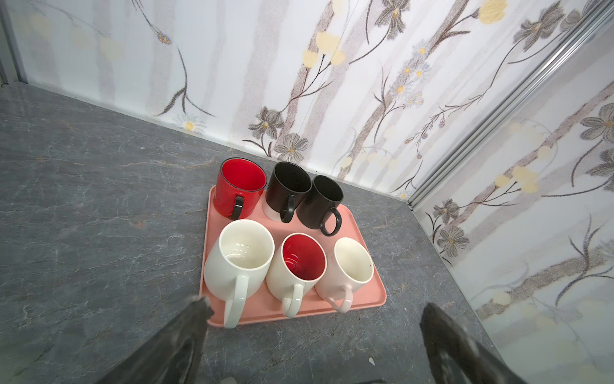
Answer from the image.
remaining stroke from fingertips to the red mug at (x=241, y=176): 35 centimeters
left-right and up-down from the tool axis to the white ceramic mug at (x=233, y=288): Left by 11 centimeters, down by 15 centimeters
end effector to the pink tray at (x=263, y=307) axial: 17 centimeters
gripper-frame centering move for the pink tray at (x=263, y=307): Left by 8 centimeters, down by 23 centimeters
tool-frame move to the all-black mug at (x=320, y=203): Right by 2 centimeters, down by 15 centimeters, forward by 35 centimeters
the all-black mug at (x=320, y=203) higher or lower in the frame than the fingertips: Higher
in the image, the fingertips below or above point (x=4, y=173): Below
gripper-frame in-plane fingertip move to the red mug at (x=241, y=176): Left by 14 centimeters, down by 9 centimeters
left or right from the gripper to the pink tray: Left
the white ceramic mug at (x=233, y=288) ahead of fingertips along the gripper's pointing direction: 14 centimeters
